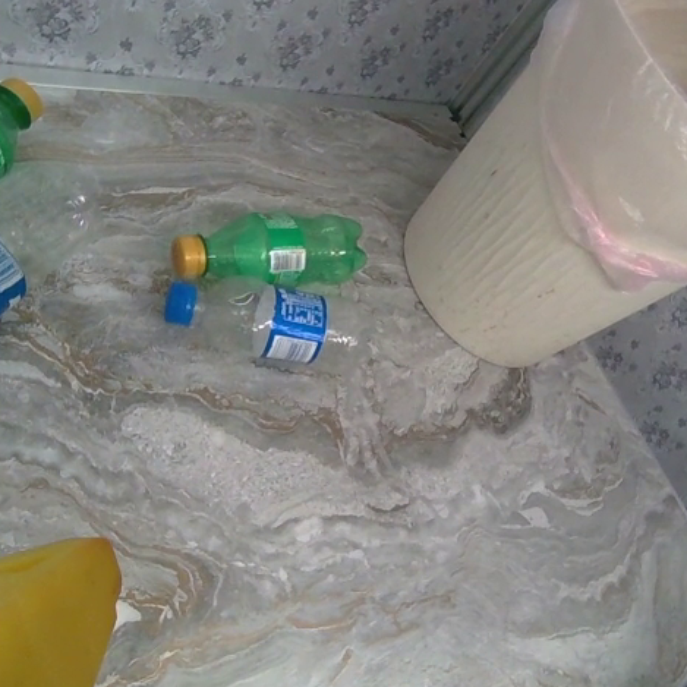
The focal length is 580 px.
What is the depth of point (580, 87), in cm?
40.2
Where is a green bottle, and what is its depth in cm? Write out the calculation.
Location: (276, 248)
Edge pixels: (172, 249), (361, 249)
Apparent size = 361 − 172 = 189 px
Real size ≈ 15.6 cm
Depth = focal length × real size / apparent size = 580 × 15.6 / 189 = 47.9 cm
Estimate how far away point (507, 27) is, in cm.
75.4
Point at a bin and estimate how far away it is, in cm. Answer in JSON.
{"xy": [627, 175], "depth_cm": 39.6}
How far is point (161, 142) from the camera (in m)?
0.507
